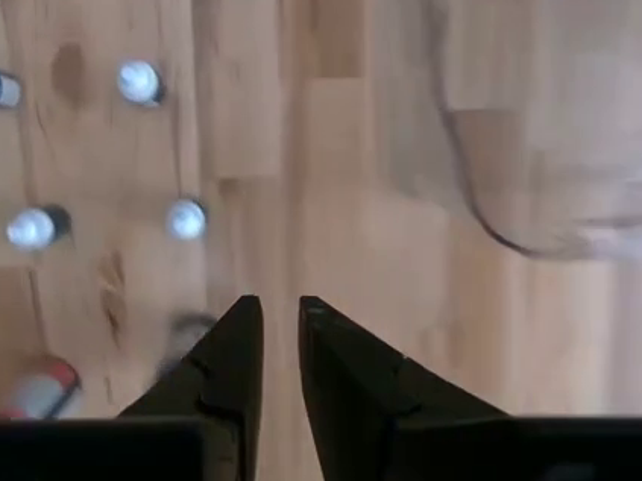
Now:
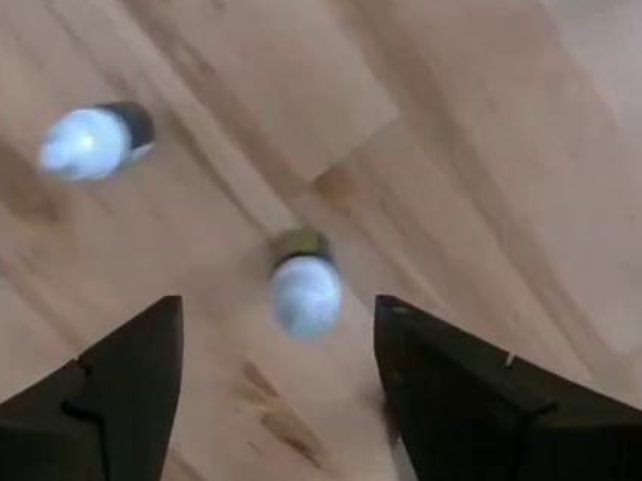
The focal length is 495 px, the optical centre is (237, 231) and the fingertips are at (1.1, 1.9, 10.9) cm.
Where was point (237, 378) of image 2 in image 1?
[107, 261]
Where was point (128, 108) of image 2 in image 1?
[161, 80]
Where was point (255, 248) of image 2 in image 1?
[170, 191]
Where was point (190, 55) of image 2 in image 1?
[206, 80]
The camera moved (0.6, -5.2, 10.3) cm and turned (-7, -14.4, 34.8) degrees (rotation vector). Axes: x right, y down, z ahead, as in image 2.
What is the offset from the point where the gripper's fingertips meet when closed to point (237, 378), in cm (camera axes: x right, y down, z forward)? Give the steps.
Match in image 1: (107, 261)
Lens distortion: small
Without the rotation = (107, 261) rotated by (7, 14.4, -34.8) degrees = (249, 234)
Parallax in y = 234 - 378 = -144 px
Pixels from centre = 234 - 231 = 3 px
Depth = (focal length · move down - pixels from centre · move ahead) / parallax = (495 · (-5.2) - 3 · 10.3) / (-144) = (-2574 - 30.9) / (-144) = -2604.9 / (-144) = 18.1 cm
Right of the camera = (x - centre x) · depth / focal length = (237 - 237) · 18.1 / 495 = 0.0 cm
Down from the camera = (y - centre y) · depth / focal length = (378 - 231) · 18.1 / 495 = 5.4 cm
From the fingertips = (right, down, depth) - fingertips = (0.0, 5.4, 18.1) - (1.1, 1.9, 10.9) = (-1.1, 3.5, 7.2) cm
Between the fingers? no
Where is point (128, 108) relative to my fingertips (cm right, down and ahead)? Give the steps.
Match in image 1: (161, 80)
Lens distortion: small
Without the rotation = (161, 80) rotated by (7, 14.4, -34.8) degrees = (187, 56)
Parallax in x = 187 - 128 = 59 px
Pixels from centre = 187 - 237 = -50 px
Depth = (focal length · move right - pixels from centre · move ahead) / parallax = (495 · 0.6 - (-50) · 10.3) / 59 = (297 - (-515)) / 59 = 812 / 59 = 13.8 cm
Right of the camera = (x - centre x) · depth / focal length = (128 - 237) · 13.8 / 495 = -3.0 cm
Down from the camera = (y - centre y) · depth / focal length = (108 - 231) · 13.8 / 495 = -3.4 cm
From the fingertips = (right, down, depth) - fingertips = (-3.0, -3.4, 13.8) - (1.1, 1.9, 10.9) = (-4.1, -5.3, 2.9) cm
Between the fingers? no
